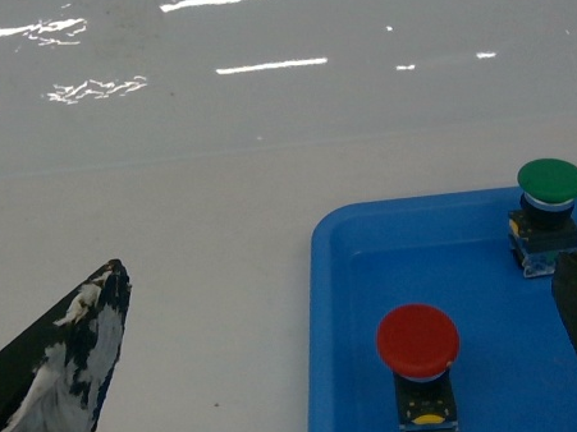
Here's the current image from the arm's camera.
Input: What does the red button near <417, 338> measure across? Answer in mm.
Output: 37
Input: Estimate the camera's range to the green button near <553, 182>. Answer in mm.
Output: 307
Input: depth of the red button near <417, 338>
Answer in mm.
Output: 238
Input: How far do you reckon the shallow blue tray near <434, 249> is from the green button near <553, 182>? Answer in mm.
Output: 102
